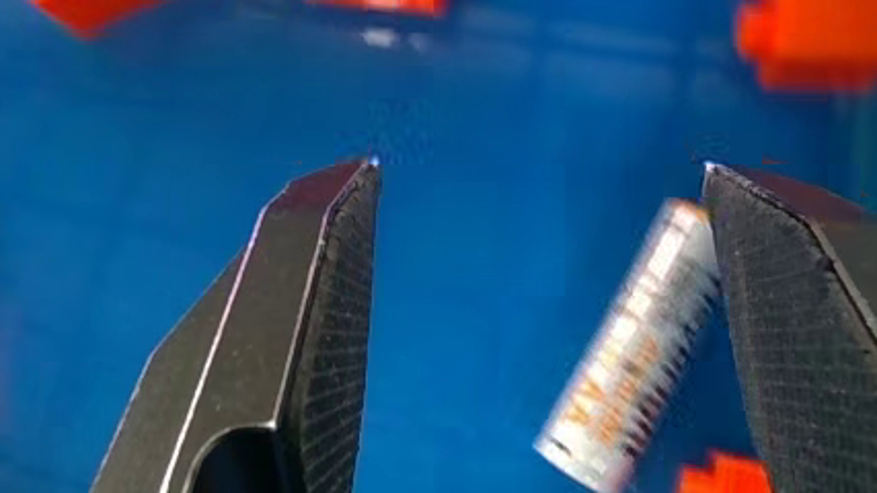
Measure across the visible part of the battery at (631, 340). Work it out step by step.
True size ≈ 1.4 cm
Endpoints: (603, 325), (682, 367)
Size in the image = √((682 - 603)² + (367 - 325)²) = 89 px
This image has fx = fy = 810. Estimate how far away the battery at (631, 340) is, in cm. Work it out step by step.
Distance = focal length × true size / size in the image = 810 × 1.4 / 89 = 12.7 cm
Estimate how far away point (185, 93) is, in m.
0.18
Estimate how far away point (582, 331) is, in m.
0.14
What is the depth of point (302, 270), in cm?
7.3
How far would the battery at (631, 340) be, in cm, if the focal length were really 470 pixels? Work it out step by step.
Distance = focal length × true size / size in the image = 470 × 1.4 / 89 = 7.4 cm
